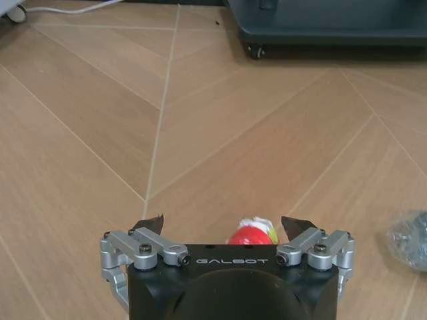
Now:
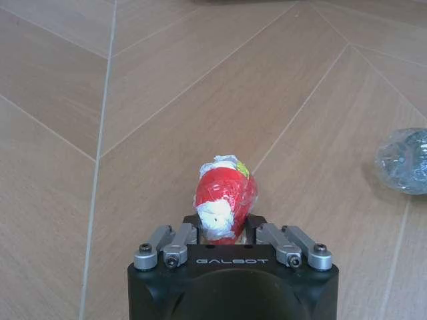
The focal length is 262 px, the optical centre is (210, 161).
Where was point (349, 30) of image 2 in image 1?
[376, 100]
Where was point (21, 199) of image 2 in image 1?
[85, 227]
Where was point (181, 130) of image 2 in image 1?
[218, 182]
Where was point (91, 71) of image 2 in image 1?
[146, 119]
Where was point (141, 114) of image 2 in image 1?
[185, 163]
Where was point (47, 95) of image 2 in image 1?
[110, 137]
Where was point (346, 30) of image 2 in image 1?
[373, 100]
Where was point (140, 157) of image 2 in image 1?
[182, 202]
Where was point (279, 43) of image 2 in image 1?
[310, 108]
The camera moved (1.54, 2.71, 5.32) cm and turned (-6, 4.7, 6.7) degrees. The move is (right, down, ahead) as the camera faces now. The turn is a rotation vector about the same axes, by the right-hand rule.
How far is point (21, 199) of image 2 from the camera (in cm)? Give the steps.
In image 1: (85, 227)
Lens distortion: small
Without the rotation = (85, 227) rotated by (6, -4.7, -6.7) degrees = (68, 216)
Shift in x = 68 − 21 = 47 px
Pixels from centre = 68 − 210 = -142 px
Depth = (focal length × move right − pixels from centre × move ahead) ÷ shift = (262 × 1.54 − (-142) × 5.32) ÷ 47 = (403.48 − (-755.44)) ÷ 47 = 1158.92 ÷ 47 = 24.7 cm
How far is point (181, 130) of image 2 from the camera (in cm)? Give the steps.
In image 1: (218, 182)
Lens distortion: small
Without the rotation = (218, 182) rotated by (6, -4.7, -6.7) degrees = (197, 155)
Shift in y = 155 − 130 = 25 px
Pixels from centre = 155 − 161 = -6 px
Depth = (focal length × move down − pixels from centre × move ahead) ÷ shift = (262 × 2.71 − (-6) × 5.32) ÷ 25 = (710.02 − (-31.92)) ÷ 25 = 741.94 ÷ 25 = 29.7 cm
